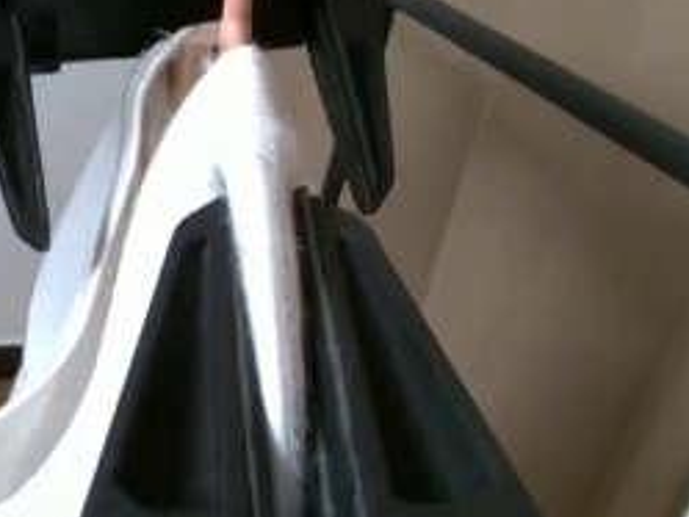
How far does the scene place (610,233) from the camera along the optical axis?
0.89 meters

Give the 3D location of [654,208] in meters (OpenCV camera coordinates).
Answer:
(0.271, -0.044, 0.842)

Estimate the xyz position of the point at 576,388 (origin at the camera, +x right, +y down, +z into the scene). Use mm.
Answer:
(228, 131, 936)

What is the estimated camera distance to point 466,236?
3.553ft

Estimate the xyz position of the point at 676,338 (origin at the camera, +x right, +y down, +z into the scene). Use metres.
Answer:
(0.286, 0.071, 0.830)

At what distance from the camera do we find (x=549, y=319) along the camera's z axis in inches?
37.92

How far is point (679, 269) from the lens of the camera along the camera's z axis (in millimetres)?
823

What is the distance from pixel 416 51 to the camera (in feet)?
3.74

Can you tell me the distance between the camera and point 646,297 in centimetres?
85.9

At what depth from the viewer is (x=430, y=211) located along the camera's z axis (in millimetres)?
1144

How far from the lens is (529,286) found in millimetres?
987

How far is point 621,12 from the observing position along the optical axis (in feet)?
2.84
